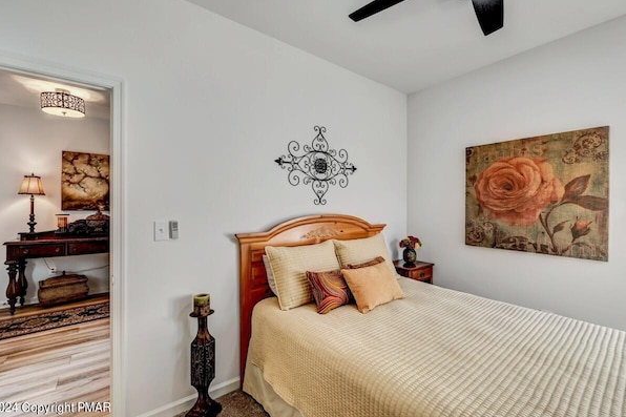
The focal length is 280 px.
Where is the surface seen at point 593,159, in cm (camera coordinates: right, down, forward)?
(216, -38, 213)

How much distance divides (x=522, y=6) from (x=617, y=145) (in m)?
1.23

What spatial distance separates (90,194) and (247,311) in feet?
12.3

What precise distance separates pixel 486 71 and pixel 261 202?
256cm

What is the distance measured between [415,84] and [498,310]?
247 cm

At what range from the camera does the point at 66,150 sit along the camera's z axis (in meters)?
4.08

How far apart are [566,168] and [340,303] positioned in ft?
7.02

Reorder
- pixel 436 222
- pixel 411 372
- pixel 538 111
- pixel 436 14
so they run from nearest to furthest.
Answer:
pixel 411 372 < pixel 436 14 < pixel 538 111 < pixel 436 222

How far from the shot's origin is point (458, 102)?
9.79 ft

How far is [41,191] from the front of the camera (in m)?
3.82

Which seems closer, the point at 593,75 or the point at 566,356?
the point at 566,356

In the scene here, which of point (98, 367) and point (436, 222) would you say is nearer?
point (98, 367)

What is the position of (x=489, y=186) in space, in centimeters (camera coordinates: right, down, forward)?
(172, -22, 270)

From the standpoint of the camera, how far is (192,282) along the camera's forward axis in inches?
76.5

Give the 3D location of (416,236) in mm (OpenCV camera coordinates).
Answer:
(1263, 342, 3405)

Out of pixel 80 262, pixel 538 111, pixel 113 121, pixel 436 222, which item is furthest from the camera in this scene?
pixel 80 262

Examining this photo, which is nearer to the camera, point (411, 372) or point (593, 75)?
point (411, 372)

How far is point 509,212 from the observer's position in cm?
257

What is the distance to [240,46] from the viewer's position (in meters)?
2.13

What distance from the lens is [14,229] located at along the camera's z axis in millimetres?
3773

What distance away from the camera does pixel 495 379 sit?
1171 mm

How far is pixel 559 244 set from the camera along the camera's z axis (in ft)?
7.55

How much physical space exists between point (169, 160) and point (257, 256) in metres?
0.92
